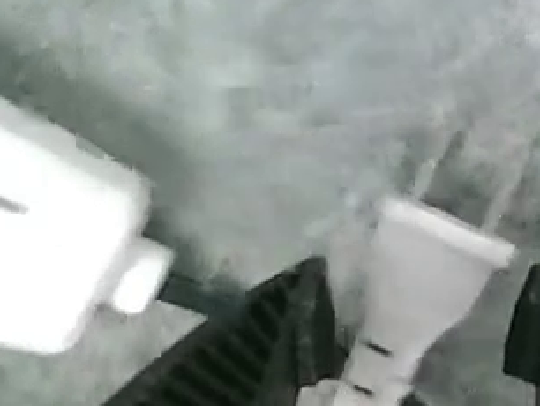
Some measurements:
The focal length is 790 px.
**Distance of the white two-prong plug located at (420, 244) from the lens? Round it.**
12 cm.

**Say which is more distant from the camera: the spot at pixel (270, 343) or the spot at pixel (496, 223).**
The spot at pixel (496, 223).

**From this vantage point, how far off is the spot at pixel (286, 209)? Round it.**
14 cm.

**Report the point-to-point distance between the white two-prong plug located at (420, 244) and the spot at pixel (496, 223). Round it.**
2 cm.

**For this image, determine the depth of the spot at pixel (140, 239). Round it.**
14 cm.

